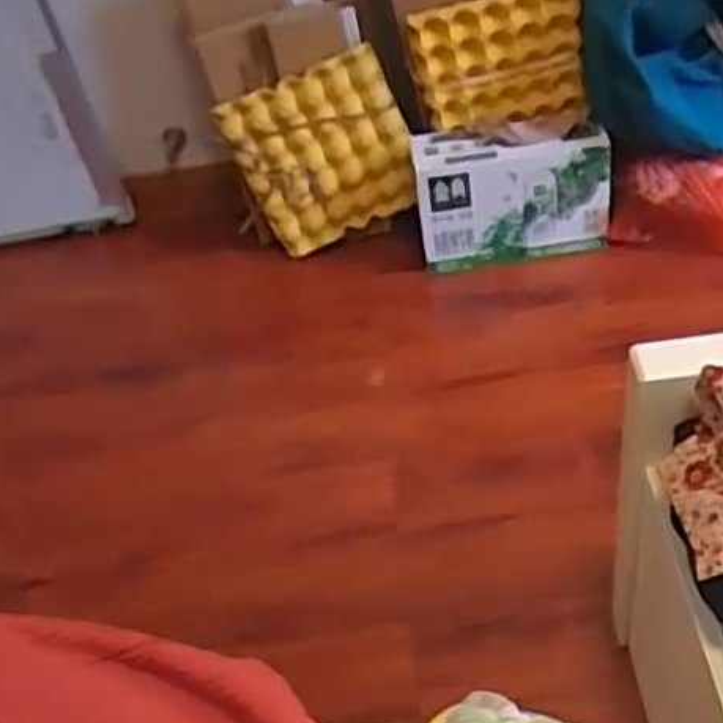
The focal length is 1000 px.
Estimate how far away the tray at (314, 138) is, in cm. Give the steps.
Opposite edges: (246, 191), (405, 121)
Actual size ≈ 30.1 cm
Size in pixels = √((405 - 246)² + (191 - 121)²) = 174 px
Distance from the camera = focal length · actual size / size in pixels = 1000 · 30.1 / 174 = 173.0 cm
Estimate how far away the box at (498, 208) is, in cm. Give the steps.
Opposite edges: (417, 199), (611, 199)
Actual size ≈ 33.3 cm
Size in pixels = 611 - 417 = 194 px
Distance from the camera = focal length · actual size / size in pixels = 1000 · 33.3 / 194 = 171.6 cm
